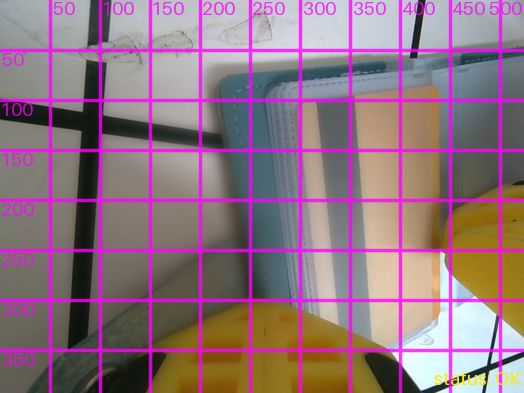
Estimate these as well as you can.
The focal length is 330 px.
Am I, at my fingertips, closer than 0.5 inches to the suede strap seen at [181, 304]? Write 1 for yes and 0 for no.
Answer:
0
